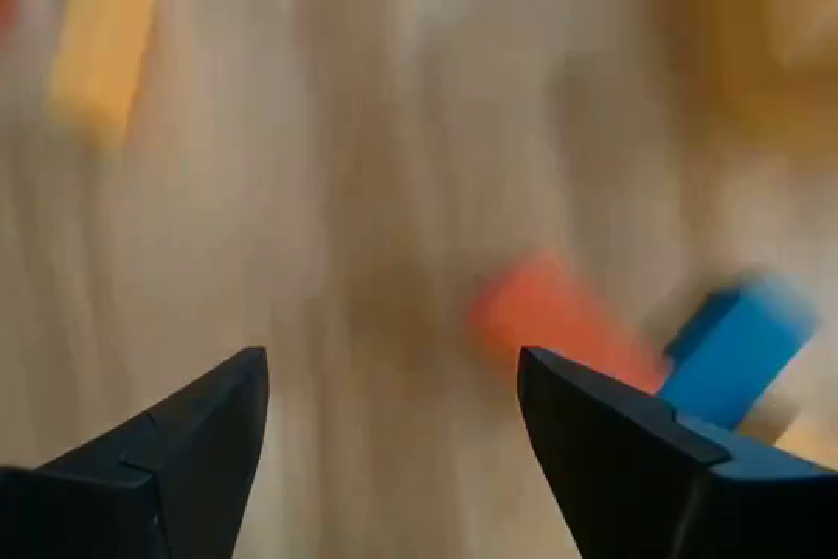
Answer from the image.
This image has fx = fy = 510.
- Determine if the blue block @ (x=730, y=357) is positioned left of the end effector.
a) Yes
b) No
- b
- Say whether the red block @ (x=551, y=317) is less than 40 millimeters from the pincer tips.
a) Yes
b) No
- b
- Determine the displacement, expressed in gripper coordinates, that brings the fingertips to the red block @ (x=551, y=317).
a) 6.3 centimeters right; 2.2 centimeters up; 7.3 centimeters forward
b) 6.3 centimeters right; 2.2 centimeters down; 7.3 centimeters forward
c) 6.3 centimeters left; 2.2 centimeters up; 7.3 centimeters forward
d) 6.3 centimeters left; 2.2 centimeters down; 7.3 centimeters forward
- b
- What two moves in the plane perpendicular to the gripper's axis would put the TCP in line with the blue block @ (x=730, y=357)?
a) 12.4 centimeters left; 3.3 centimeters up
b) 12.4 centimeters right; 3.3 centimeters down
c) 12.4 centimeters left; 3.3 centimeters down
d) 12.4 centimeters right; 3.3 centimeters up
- b
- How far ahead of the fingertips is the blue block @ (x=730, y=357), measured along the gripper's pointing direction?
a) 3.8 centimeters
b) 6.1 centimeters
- b
